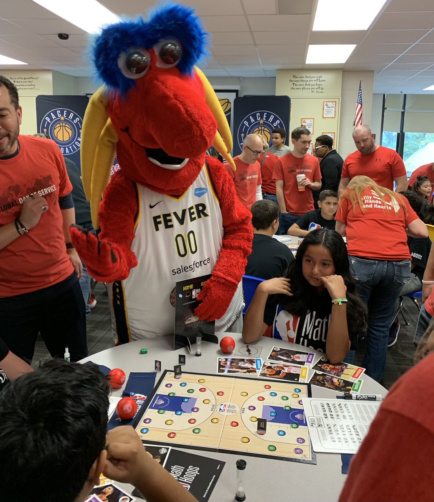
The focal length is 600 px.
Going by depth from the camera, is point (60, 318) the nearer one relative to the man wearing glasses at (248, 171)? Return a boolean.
True
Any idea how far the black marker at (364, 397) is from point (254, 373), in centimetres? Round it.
They're about 39 centimetres apart.
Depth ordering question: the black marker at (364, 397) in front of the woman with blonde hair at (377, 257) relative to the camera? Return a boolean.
True
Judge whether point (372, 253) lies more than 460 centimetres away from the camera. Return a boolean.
False
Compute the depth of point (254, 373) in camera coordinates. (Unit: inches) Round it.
Close to 85 inches.
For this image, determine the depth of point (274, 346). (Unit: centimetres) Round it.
About 235 centimetres.
